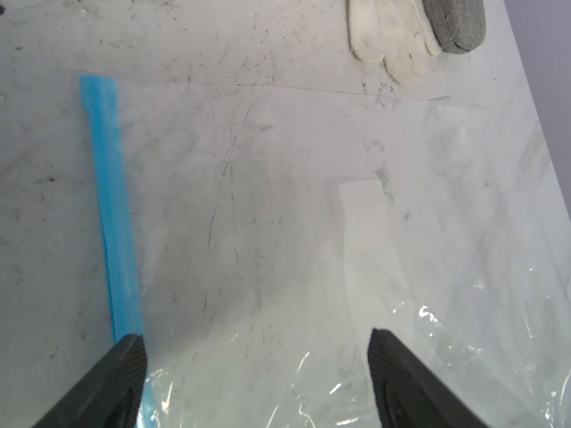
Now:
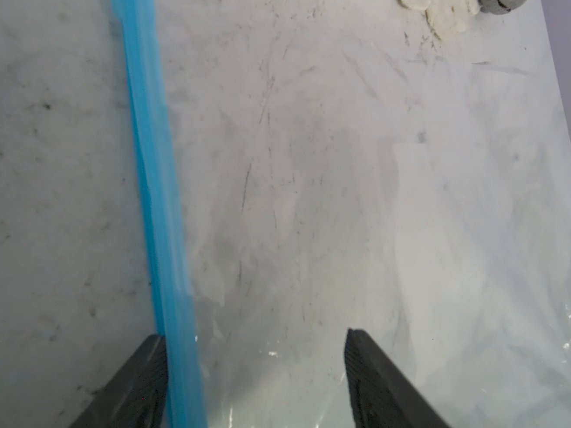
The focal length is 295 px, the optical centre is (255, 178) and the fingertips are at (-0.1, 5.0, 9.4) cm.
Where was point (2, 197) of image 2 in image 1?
[18, 249]
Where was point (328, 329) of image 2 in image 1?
[287, 349]
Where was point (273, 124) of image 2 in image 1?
[236, 175]
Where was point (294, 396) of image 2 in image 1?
[254, 406]
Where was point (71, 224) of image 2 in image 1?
[68, 268]
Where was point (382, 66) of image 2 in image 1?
[340, 115]
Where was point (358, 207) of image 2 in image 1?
[315, 240]
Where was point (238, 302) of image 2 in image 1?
[203, 326]
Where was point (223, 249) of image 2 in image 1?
[190, 282]
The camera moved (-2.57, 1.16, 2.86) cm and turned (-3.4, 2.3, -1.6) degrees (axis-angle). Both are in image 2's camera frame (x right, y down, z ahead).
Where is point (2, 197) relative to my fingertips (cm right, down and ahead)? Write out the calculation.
Same point in image 1: (18, 249)
Lens distortion: small, but non-square pixels can throw off triangulation
Depth ≈ 8.3 cm
Right of the camera = (x − centre x) × depth / focal length = (2 − 255) × 8.3 / 295 = -7.1 cm
Down from the camera = (y − centre y) × depth / focal length = (197 − 178) × 8.3 / 295 = 0.5 cm
From the fingertips = (right, down, depth) − fingertips = (-7.1, 0.5, 8.3) − (-0.1, 5.0, 9.4) = (-7.0, -4.5, -1.1) cm
Would closing now pinch that exact spot? no
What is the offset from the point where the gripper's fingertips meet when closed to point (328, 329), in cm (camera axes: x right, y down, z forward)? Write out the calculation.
Same point in image 1: (287, 349)
Lens distortion: small
Corrected for the turn = (287, 349) rotated by (3.4, -2.3, 1.6) degrees = (270, 327)
Disparity in x = 270 − 328 = -58 px
Pixels from centre = 270 − 255 = 15 px
Depth = (focal length × move right − pixels from centre × move ahead) / disparity = (295 × (-2.57) − 15 × 2.86) / (-58) = (-758.15 − 42.9) / (-58) = -801.05 / (-58) = 13.8 cm
Right of the camera ≈ 3.4 cm
Down from the camera ≈ 6.6 cm
From the fingertips = (right, down, depth) − fingertips = (3.4, 6.6, 13.8) − (-0.1, 5.0, 9.4) = (3.5, 1.6, 4.4) cm
Would closing now pinch that exact spot? no
